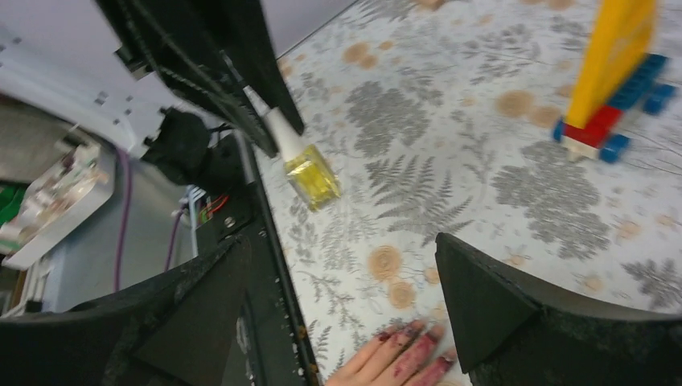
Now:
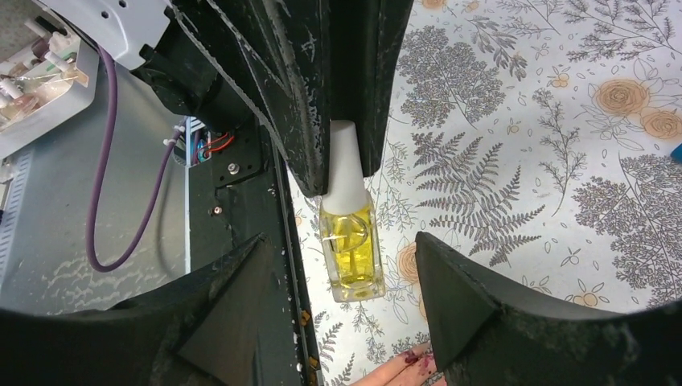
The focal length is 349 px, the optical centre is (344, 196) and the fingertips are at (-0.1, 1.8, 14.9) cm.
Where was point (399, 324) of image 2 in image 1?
[375, 316]
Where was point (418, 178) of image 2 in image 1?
[374, 197]
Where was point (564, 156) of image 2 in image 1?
[479, 155]
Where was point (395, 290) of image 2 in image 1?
[368, 289]
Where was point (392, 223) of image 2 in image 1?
[359, 237]
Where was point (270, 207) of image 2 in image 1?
[263, 246]
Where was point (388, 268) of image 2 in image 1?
[360, 273]
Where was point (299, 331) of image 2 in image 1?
[298, 343]
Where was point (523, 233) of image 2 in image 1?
[459, 221]
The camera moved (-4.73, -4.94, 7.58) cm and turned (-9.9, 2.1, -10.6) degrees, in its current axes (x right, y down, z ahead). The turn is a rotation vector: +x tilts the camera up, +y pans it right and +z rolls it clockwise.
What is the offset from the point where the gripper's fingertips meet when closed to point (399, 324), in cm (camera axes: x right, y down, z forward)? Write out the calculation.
Match in image 1: (375, 316)
Lens distortion: small
Corrected for the turn = (375, 316) rotated by (9.9, -2.1, 10.6) degrees = (345, 254)
Parallax in y = 254 - 324 = -70 px
Pixels from centre = 254 - 196 = 58 px
Depth = (focal length * move down - pixels from centre * move ahead) / parallax = (349 * (-4.94) - 58 * 7.58) / (-70) = (-1724.06 - 439.64) / (-70) = -2163.7 / (-70) = 30.9 cm
Right of the camera = (x - centre x) * depth / focal length = (399 - 344) * 30.9 / 349 = 4.9 cm
Down from the camera = (y - centre y) * depth / focal length = (324 - 196) * 30.9 / 349 = 11.3 cm
From the fingertips = (right, down, depth) - fingertips = (4.9, 11.3, 30.9) - (-0.1, 1.8, 14.9) = (5.0, 9.5, 16.0) cm
Between the fingers? no
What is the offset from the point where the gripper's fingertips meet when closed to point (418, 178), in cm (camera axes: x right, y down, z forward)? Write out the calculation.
Match in image 1: (374, 197)
Lens distortion: small
Corrected for the turn = (374, 197) rotated by (9.9, -2.1, 10.6) degrees = (366, 141)
Parallax in x = 366 - 418 = -52 px
Pixels from centre = 366 - 344 = 22 px
Depth = (focal length * move right - pixels from centre * move ahead) / parallax = (349 * (-4.73) - 22 * 7.58) / (-52) = (-1650.77 - 166.76) / (-52) = -1817.53 / (-52) = 35.0 cm
Right of the camera = (x - centre x) * depth / focal length = (418 - 344) * 35.0 / 349 = 7.4 cm
Down from the camera = (y - centre y) * depth / focal length = (178 - 196) * 35.0 / 349 = -1.8 cm
From the fingertips = (right, down, depth) - fingertips = (7.4, -1.8, 35.0) - (-0.1, 1.8, 14.9) = (7.5, -3.6, 20.1) cm
Between the fingers? no
